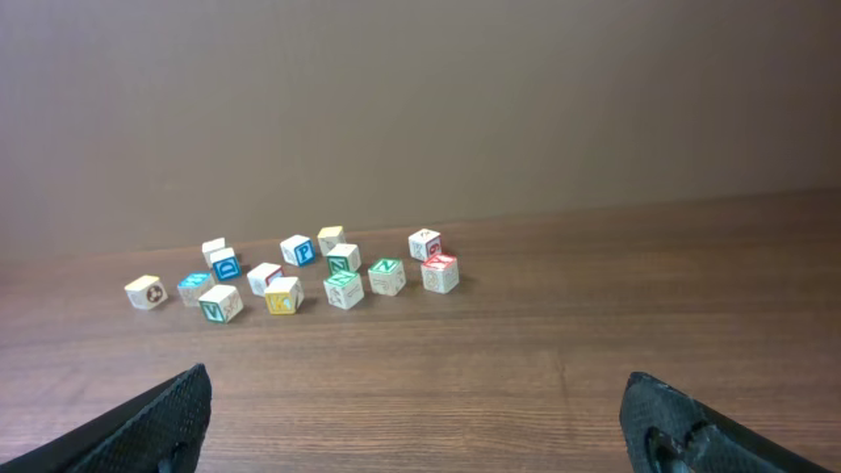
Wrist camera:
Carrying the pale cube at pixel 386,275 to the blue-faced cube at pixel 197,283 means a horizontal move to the left in the frame.
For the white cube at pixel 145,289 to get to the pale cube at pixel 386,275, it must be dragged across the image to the right.
